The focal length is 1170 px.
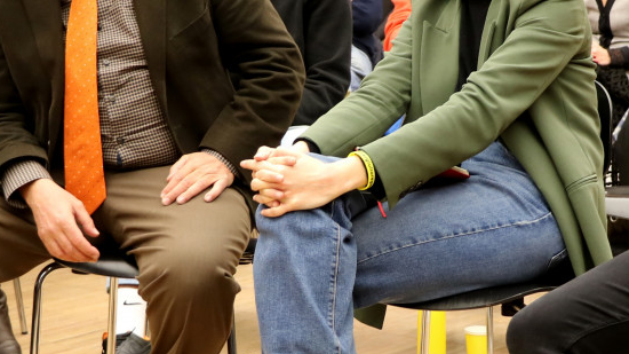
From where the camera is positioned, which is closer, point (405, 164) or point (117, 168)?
point (405, 164)

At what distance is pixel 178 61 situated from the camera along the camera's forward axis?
7.88ft

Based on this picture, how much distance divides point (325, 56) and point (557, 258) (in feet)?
4.12

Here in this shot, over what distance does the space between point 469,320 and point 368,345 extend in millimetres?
409

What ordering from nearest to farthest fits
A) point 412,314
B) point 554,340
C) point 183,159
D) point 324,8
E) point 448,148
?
point 554,340, point 448,148, point 183,159, point 324,8, point 412,314

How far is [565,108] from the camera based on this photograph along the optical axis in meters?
2.10

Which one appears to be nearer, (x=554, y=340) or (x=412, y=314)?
(x=554, y=340)

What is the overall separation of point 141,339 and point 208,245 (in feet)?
3.52

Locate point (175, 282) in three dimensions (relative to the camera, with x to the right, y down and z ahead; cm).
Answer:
(-25, 19, 214)

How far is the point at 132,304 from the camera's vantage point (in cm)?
321

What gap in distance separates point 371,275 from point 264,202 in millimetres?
225

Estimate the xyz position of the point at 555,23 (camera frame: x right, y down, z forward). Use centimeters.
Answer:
(43, -27, 203)

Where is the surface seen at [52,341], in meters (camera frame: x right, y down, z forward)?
(-0.78, 0.49, 3.60)

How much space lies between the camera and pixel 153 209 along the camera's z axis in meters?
2.30

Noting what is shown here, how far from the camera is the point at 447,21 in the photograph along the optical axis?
7.29ft

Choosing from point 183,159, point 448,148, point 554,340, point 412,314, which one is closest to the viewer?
point 554,340

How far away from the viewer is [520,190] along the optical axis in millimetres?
2034

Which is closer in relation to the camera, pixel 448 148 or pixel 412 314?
pixel 448 148

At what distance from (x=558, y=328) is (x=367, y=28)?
2625 millimetres

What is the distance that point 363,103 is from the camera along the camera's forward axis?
7.29ft

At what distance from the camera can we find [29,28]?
95.0 inches

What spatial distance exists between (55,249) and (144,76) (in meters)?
0.39

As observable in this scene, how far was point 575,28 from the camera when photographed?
2.05m
